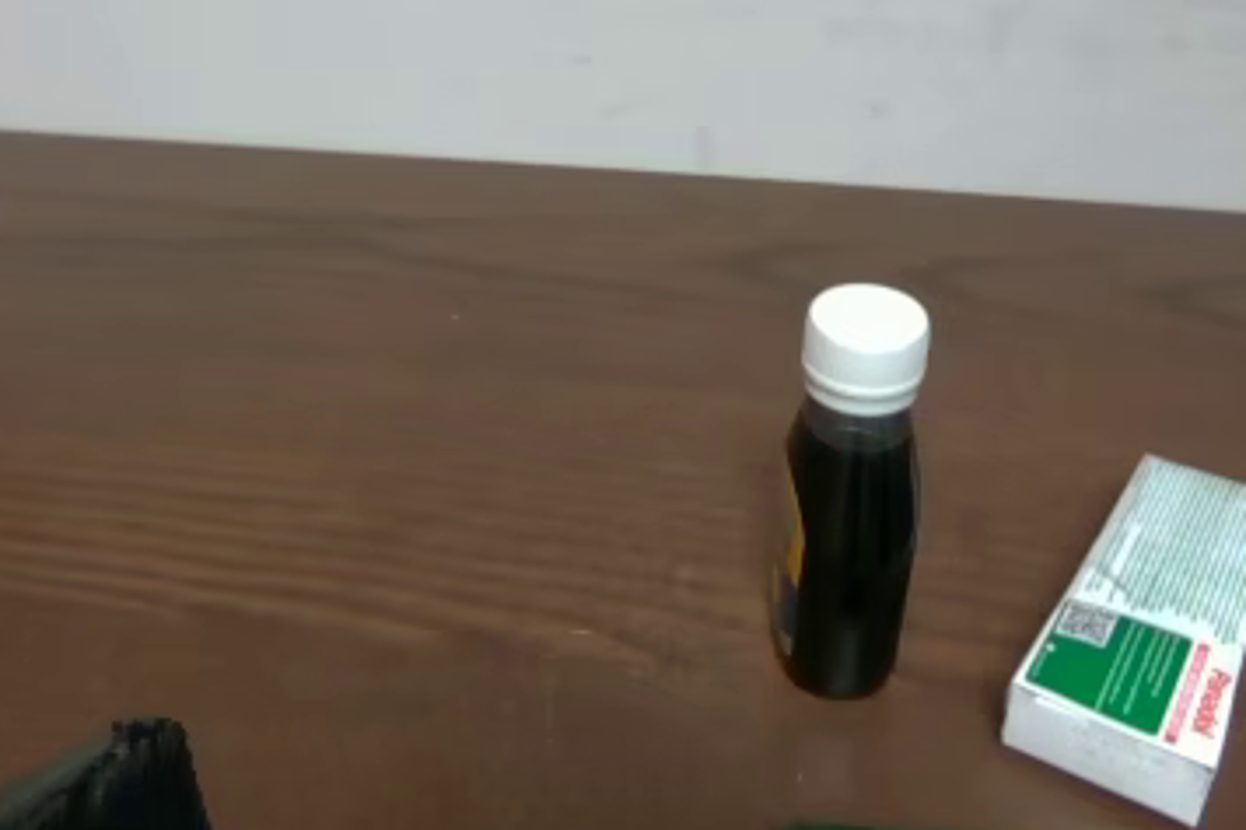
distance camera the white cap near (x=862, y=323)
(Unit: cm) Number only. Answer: 26.7
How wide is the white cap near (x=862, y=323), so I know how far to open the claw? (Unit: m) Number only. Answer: 0.028
